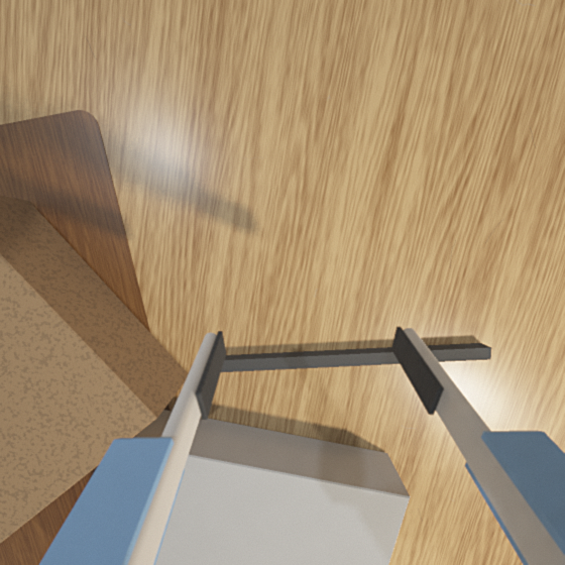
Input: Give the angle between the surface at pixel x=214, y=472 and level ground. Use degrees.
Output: about 0 deg
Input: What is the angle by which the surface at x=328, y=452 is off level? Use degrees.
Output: about 90 deg
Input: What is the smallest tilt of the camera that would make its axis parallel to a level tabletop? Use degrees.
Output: about 83 deg
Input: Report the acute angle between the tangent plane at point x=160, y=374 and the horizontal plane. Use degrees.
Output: about 90 deg
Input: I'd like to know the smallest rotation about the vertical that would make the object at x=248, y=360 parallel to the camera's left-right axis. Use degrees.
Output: about 3 deg
